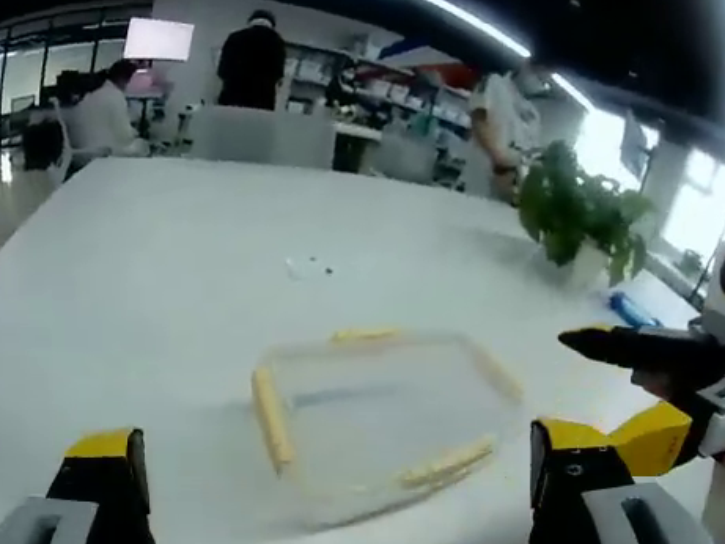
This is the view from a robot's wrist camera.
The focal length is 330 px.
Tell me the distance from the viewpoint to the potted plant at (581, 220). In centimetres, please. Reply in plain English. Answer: 58.0cm.
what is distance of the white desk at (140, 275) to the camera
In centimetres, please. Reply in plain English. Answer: The depth is 32.9cm.
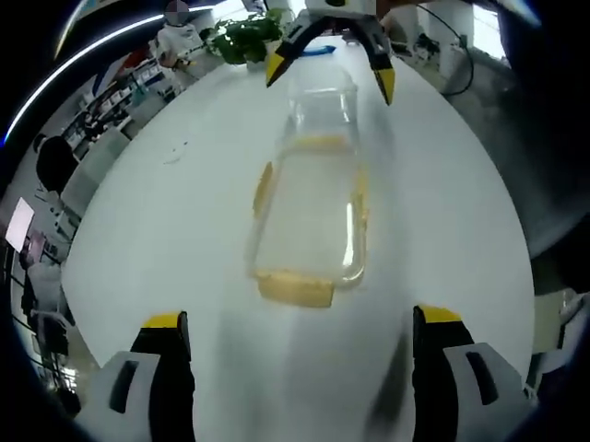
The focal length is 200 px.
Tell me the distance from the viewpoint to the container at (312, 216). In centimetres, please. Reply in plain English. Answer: 19.4cm.
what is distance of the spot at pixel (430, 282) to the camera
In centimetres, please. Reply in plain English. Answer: The depth is 13.8cm.
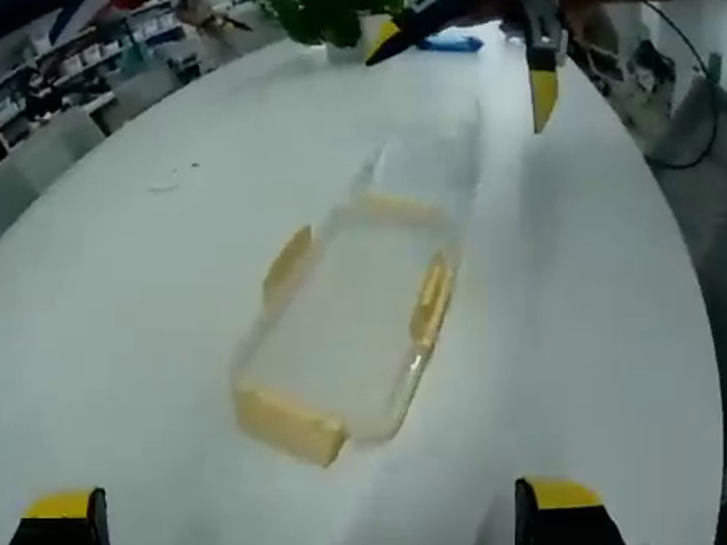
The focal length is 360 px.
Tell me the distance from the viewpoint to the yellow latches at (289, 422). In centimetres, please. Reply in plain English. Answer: 16.7cm.
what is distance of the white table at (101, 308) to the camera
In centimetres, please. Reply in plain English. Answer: The depth is 26.1cm.
